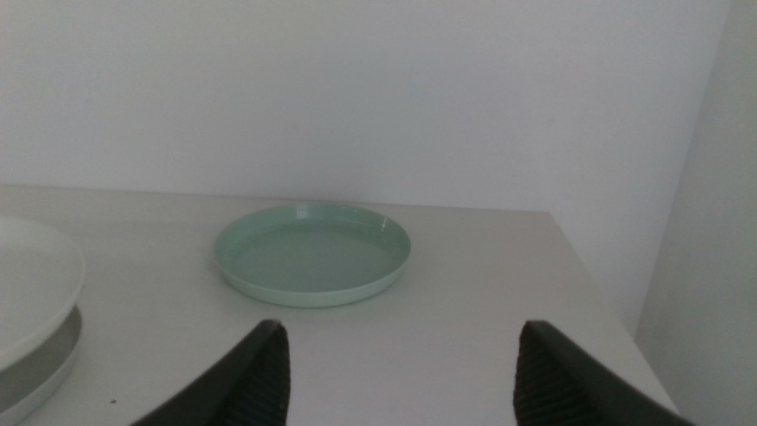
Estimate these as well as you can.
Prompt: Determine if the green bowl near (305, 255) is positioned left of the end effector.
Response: Yes.

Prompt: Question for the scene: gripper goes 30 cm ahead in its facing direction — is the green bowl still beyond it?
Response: Yes.

